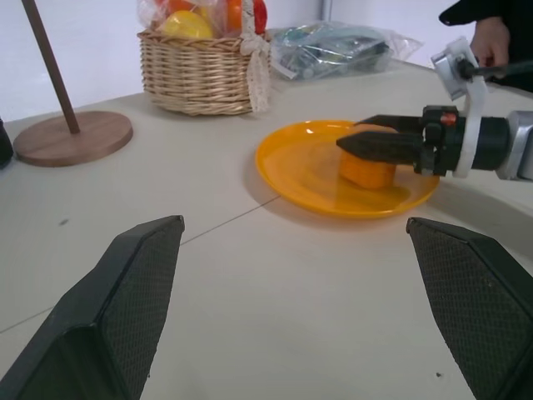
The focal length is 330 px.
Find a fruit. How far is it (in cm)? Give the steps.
Position in the image: (366, 171)
Edges: (339, 165), (393, 180)
Span in pixels = sqrt((393 - 339)^2 + (180 - 165)^2) = 56 px
True span ≈ 5.4 cm
Distance = focal length * true span / span in pixels = 330 * 5.4 / 56 = 31.8 cm
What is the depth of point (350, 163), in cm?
32.0
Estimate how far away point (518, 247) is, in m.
0.274
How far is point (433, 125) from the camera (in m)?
0.269
